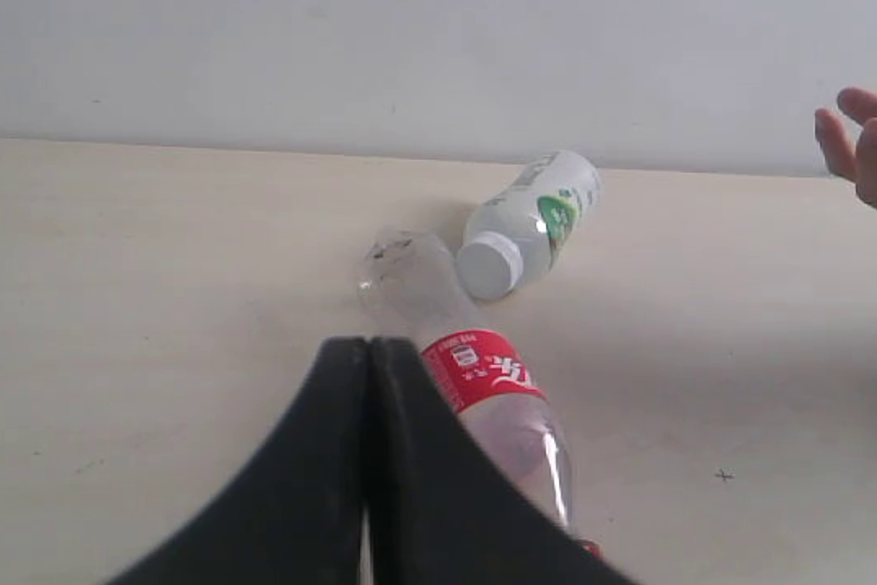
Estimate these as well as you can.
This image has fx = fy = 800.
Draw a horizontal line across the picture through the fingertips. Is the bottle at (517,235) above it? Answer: Yes.
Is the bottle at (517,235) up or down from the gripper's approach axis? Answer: Move down.
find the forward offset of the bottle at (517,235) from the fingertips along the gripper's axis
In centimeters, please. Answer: 38.1 cm.
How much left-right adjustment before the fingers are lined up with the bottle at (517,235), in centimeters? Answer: That's 9.7 cm right.
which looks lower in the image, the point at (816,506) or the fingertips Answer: The point at (816,506) is lower in the image.
